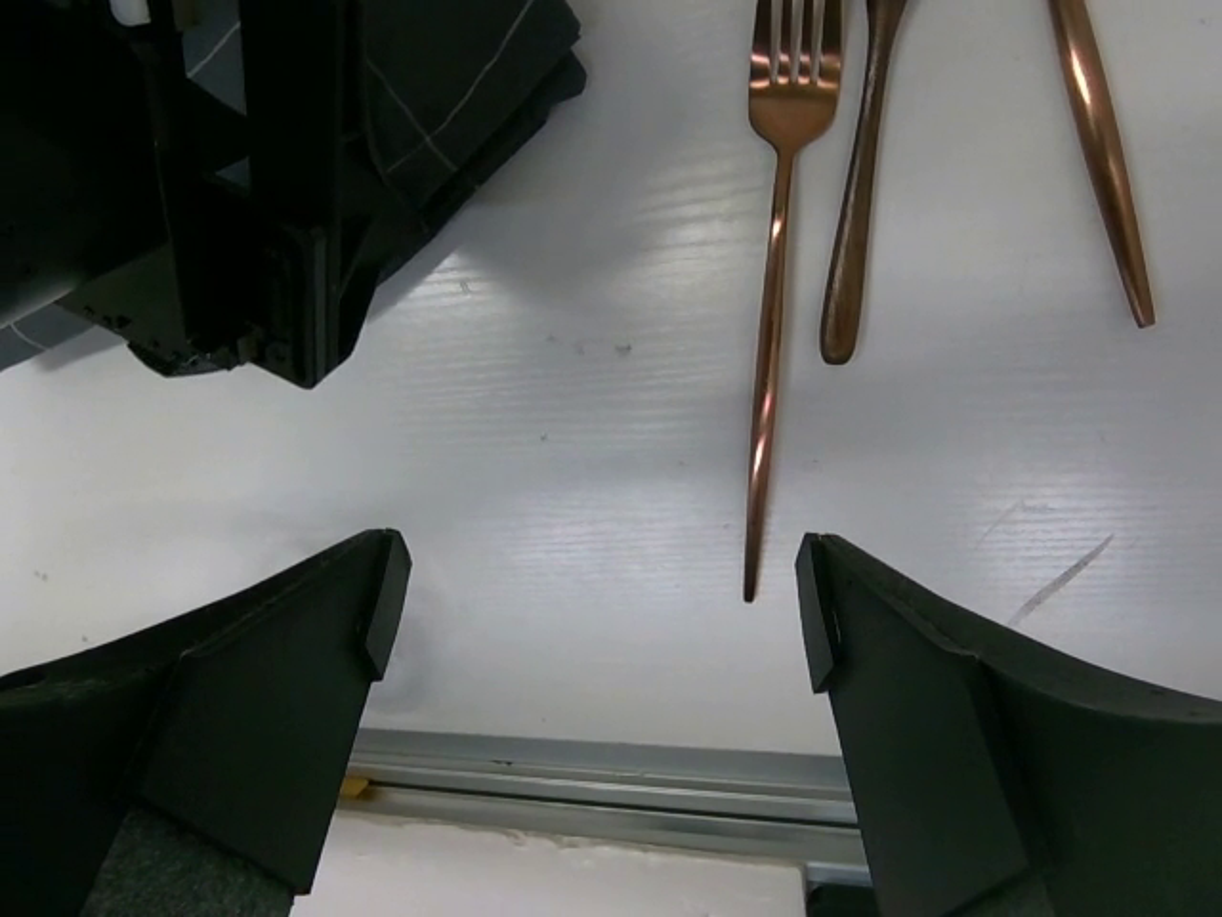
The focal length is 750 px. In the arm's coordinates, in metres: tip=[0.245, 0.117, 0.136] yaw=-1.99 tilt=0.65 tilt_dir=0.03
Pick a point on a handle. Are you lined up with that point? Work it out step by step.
Handle: at (778, 239)
Going straight down, the gripper lands at: (725, 411)
Offset right in the image: about 0.016 m
Offset up in the image: about 0.058 m
Image right, in the arm's axes = (cos(yaw), sin(yaw)) = (cos(-1.99), sin(-1.99)) = (-0.407, -0.913)
Image up, in the arm's axes = (-sin(yaw), cos(yaw)) = (0.913, -0.407)
Move = offset right * image right + offset up * image up = 0.016 * (-0.407, -0.913) + 0.058 * (0.913, -0.407) = (0.046, -0.038) m
Target = tip + move = (0.245, 0.117) + (0.046, -0.038) = (0.291, 0.079) m
Distance to move = sqrt(0.046^2 + (-0.038)^2) = 0.060 m
Lined up (within 0.02 m)? 0.060 >= 0.02, so no
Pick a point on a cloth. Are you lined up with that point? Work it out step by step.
Cloth: at (464, 75)
Going straight down, the gripper lands at: (725, 411)
Offset right in the image: about -0.084 m
Offset up in the image: about 0.108 m
Image right, in the arm's axes = (cos(yaw), sin(yaw)) = (cos(-1.99), sin(-1.99)) = (-0.407, -0.913)
Image up, in the arm's axes = (-sin(yaw), cos(yaw)) = (0.913, -0.407)
Move = offset right * image right + offset up * image up = -0.084 * (-0.407, -0.913) + 0.108 * (0.913, -0.407) = (0.133, 0.033) m
Target = tip + move = (0.245, 0.117) + (0.133, 0.033) = (0.378, 0.150) m
Distance to move = sqrt(0.133^2 + 0.033^2) = 0.137 m
Lined up (within 0.02 m)? 0.137 >= 0.02, so no
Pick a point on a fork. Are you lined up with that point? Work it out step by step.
Fork: at (795, 86)
Going straight down, the gripper lands at: (725, 411)
Offset right in the image: about 0.019 m
Offset up in the image: about 0.103 m
Image right, in the arm's axes = (cos(yaw), sin(yaw)) = (cos(-1.99), sin(-1.99)) = (-0.407, -0.913)
Image up, in the arm's axes = (-sin(yaw), cos(yaw)) = (0.913, -0.407)
Move = offset right * image right + offset up * image up = 0.019 * (-0.407, -0.913) + 0.103 * (0.913, -0.407) = (0.086, -0.059) m
Target = tip + move = (0.245, 0.117) + (0.086, -0.059) = (0.331, 0.058) m
Distance to move = sqrt(0.086^2 + (-0.059)^2) = 0.104 m
Lined up (within 0.02 m)? 0.104 >= 0.02, so no
